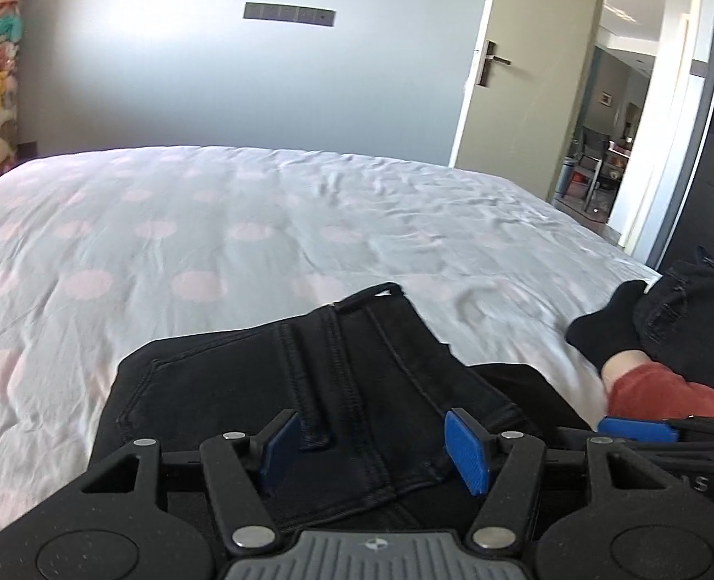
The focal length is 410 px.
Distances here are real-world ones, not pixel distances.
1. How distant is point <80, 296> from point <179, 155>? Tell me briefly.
Straight line: 724 millimeters.
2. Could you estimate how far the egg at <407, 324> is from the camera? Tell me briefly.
I don't see the egg anywhere in the frame.
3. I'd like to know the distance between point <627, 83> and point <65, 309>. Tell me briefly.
Roughly 5432 millimeters in a straight line.
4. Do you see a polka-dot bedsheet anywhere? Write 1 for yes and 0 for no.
1
